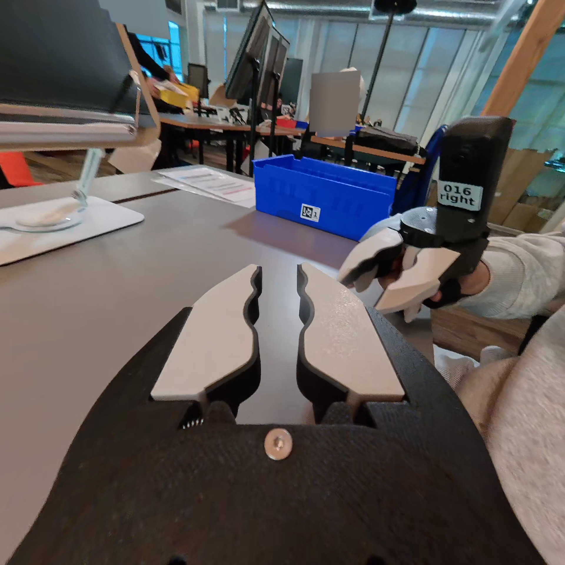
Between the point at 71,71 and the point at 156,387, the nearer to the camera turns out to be the point at 156,387.
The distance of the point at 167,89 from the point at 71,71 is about 295 cm.
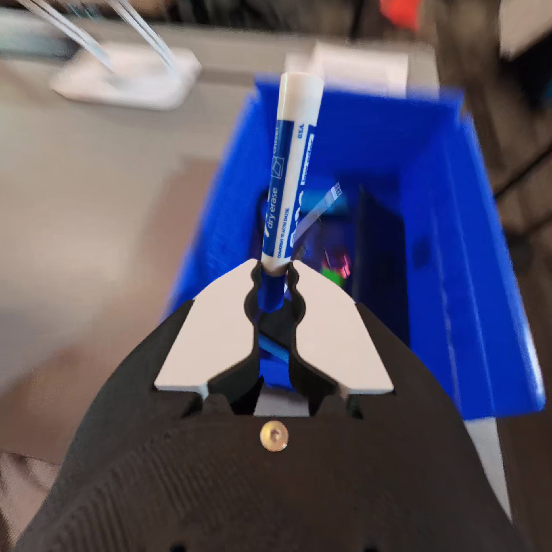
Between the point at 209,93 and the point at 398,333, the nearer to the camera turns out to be the point at 398,333.
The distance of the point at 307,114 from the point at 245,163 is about 15 cm.
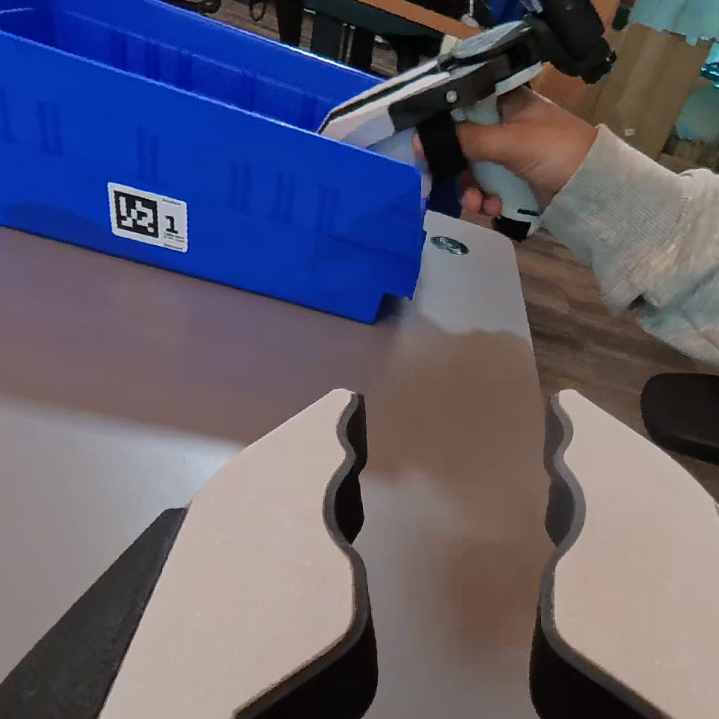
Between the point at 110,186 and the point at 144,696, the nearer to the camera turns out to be the point at 144,696.
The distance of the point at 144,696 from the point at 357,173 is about 30 cm.
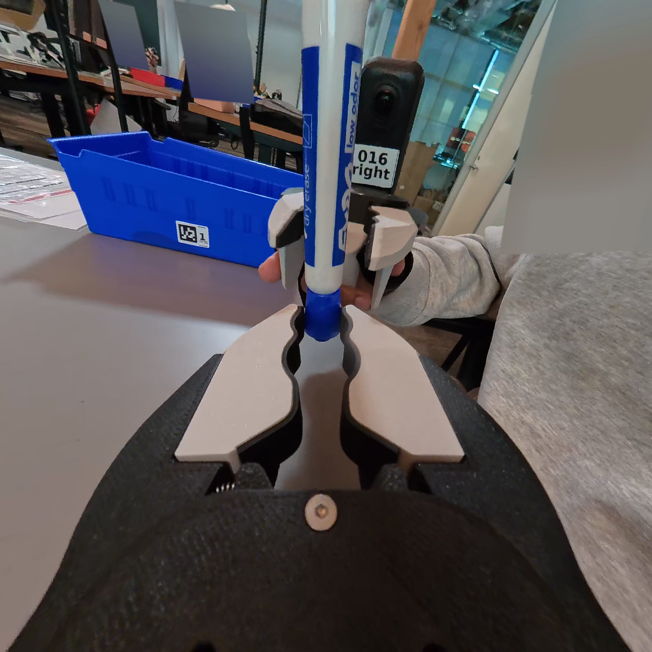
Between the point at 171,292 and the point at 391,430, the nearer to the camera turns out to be the point at 391,430.
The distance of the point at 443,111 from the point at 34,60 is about 512 cm.
